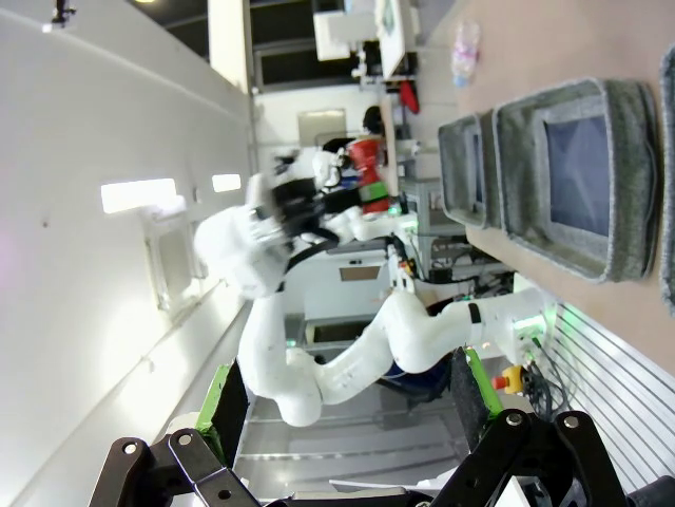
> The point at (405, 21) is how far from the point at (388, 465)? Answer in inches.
134.3 inches
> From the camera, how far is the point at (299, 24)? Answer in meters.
4.826 meters
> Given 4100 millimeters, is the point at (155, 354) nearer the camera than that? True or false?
true
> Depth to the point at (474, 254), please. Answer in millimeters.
2434 millimeters
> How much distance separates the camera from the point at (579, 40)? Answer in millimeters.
385 millimeters
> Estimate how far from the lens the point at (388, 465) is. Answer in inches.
126.0 inches
